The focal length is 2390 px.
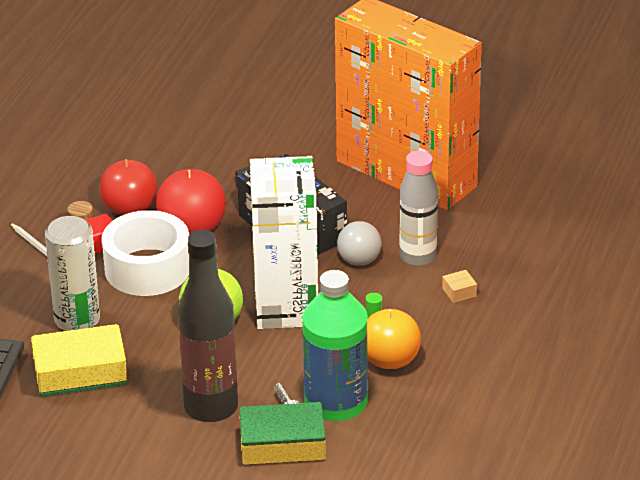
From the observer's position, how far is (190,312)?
2.534m

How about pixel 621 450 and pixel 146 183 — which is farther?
pixel 146 183

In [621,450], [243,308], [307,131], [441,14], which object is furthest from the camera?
[441,14]

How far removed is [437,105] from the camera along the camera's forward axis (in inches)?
111.52

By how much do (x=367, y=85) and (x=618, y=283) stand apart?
0.388m

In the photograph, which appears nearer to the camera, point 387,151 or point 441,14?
point 387,151

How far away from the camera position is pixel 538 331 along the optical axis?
8.963 ft

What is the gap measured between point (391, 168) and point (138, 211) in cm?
32.3

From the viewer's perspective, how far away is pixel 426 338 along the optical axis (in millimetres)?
2725

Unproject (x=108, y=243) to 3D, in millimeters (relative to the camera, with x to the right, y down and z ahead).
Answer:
(-247, 4, 2796)

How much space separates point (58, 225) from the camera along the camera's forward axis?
8.801 ft

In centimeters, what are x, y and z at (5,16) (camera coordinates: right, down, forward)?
(-43.1, -30.7, 328.1)

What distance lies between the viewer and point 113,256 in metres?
2.776

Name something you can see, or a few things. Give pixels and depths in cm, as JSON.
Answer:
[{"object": "bottle", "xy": [207, 335], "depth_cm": 254.3}]

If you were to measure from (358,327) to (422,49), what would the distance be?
1.370 ft

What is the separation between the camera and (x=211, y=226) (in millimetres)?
2855

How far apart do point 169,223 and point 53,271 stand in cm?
18.9

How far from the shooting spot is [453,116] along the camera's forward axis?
9.309 feet
